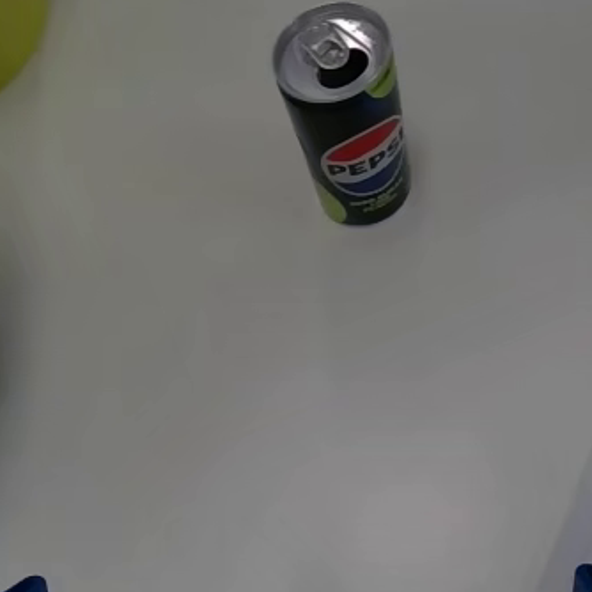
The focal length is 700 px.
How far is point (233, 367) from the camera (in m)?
0.38
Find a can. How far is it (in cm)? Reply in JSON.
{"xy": [346, 119], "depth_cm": 30.1}
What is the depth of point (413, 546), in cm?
32.8
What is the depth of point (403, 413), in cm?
34.8
